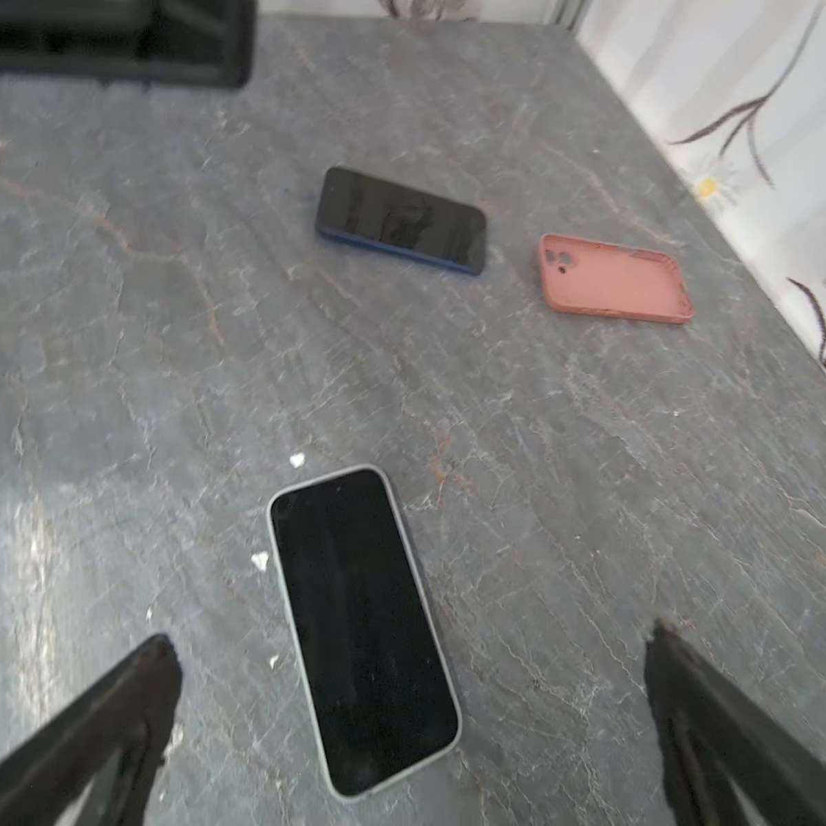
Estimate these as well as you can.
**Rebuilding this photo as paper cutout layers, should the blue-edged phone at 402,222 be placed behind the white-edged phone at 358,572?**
Yes.

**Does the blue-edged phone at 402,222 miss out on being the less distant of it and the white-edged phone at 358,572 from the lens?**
Yes.

